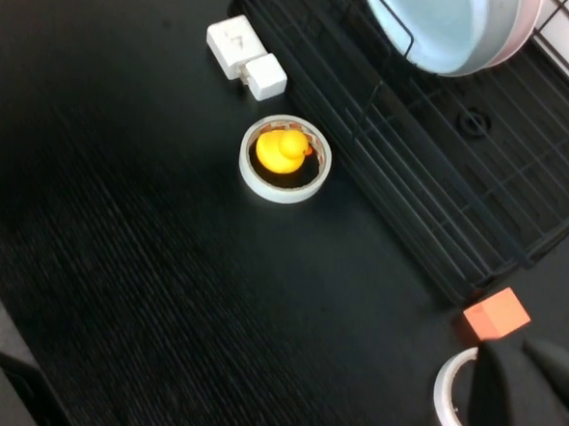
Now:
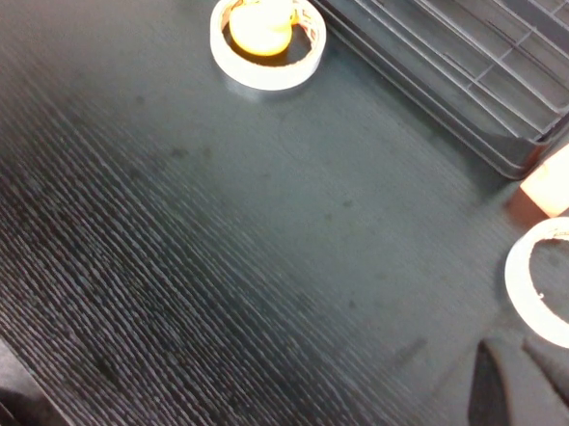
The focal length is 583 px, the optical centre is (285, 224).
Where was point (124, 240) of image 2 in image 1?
[148, 316]
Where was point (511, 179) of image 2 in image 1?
[456, 305]
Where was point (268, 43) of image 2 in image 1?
[284, 165]
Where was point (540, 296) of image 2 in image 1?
[455, 409]
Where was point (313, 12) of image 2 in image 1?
[325, 144]
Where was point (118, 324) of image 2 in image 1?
[134, 383]
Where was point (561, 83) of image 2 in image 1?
[515, 231]
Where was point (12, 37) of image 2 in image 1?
[85, 134]
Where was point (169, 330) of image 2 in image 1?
[170, 393]
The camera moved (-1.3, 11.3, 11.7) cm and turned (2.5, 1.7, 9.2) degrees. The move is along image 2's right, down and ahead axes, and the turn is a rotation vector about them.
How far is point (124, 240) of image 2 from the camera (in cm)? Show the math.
Same point in image 1: (148, 316)
Lens distortion: small
With the camera's turn undone = (148, 316) rotated by (-2.5, -1.7, -9.2) degrees = (147, 365)
Shift in y = 365 − 240 = 125 px
Pixels from centre = 365 − 224 = 141 px
Depth = (focal length × move down − pixels from centre × move ahead) ÷ shift = (583 × 11.3 − 141 × 11.7) ÷ 125 = (6587.9 − 1649.7) ÷ 125 = 4938.2 ÷ 125 = 39.5 cm
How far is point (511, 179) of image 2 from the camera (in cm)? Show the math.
Same point in image 1: (456, 305)
Lens distortion: small
With the camera's turn undone = (456, 305) rotated by (-2.5, -1.7, -9.2) degrees = (451, 303)
Shift in y = 303 − 179 = 124 px
Pixels from centre = 303 − 224 = 79 px
Depth = (focal length × move down − pixels from centre × move ahead) ÷ shift = (583 × 11.3 − 79 × 11.7) ÷ 124 = (6587.9 − 924.3) ÷ 124 = 5663.6 ÷ 124 = 45.7 cm
